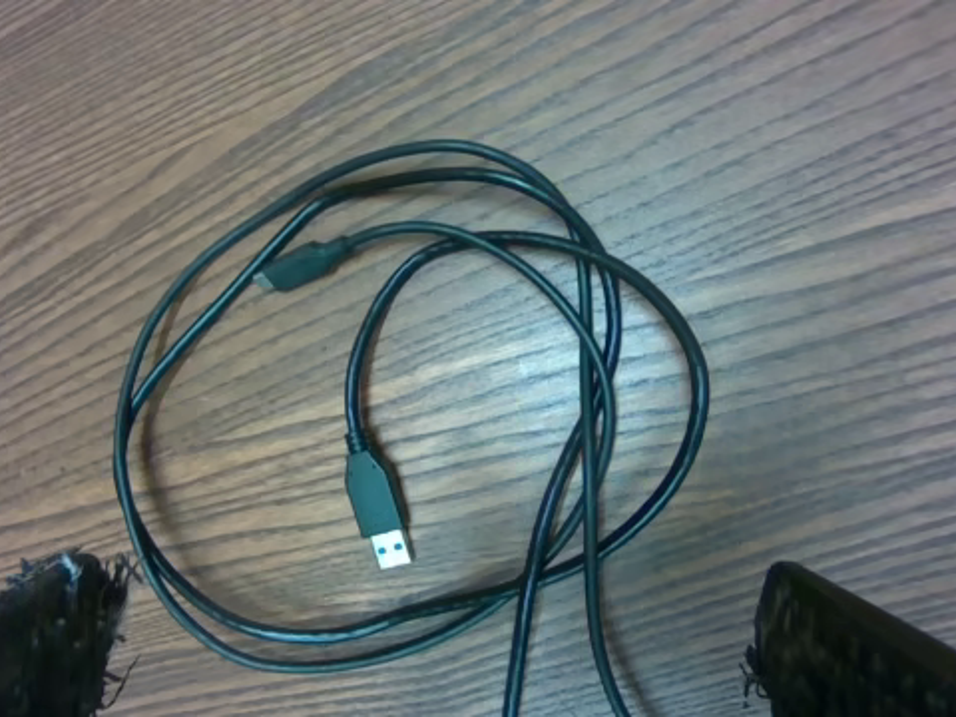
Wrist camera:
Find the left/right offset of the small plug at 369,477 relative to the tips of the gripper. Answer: In the left-right direction, the small plug at 369,477 is displaced from the claw by 1.0 in left.
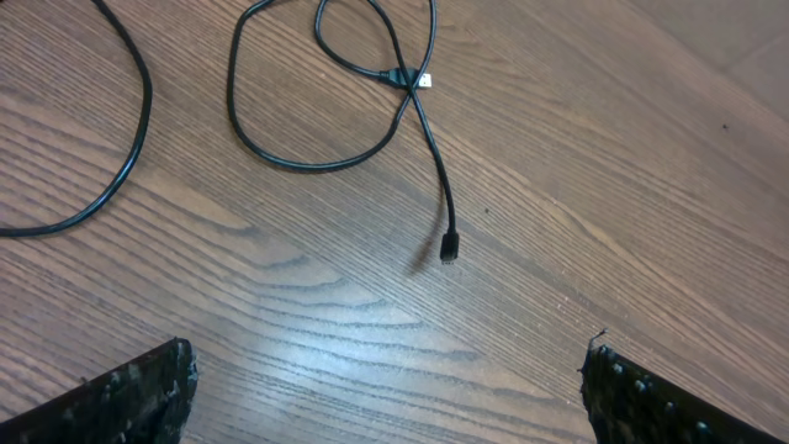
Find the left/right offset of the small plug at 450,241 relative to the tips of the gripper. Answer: In the left-right direction, the small plug at 450,241 is displaced from the claw by 1.5 in right.
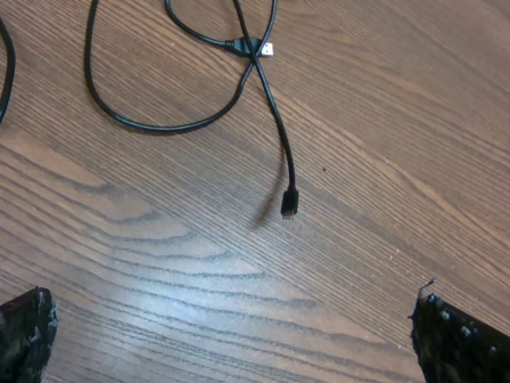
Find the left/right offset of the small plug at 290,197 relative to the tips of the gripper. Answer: In the left-right direction, the small plug at 290,197 is displaced from the claw by 1.5 in right.
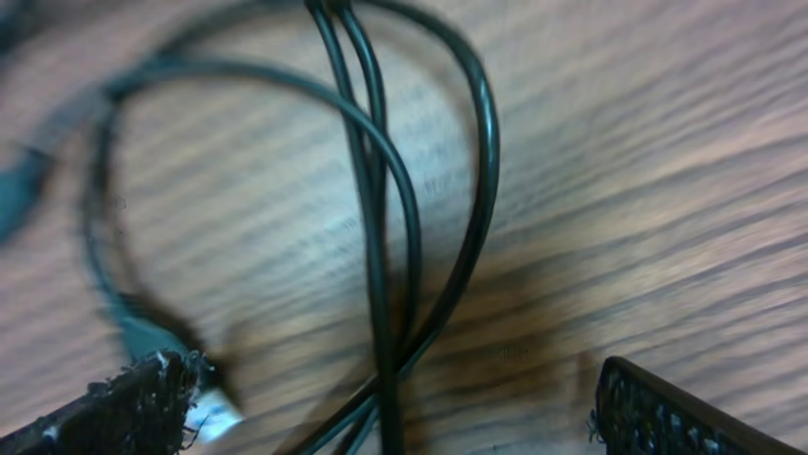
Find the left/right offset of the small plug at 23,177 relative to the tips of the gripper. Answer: In the left-right direction, the small plug at 23,177 is displaced from the claw by 4.7 in left.
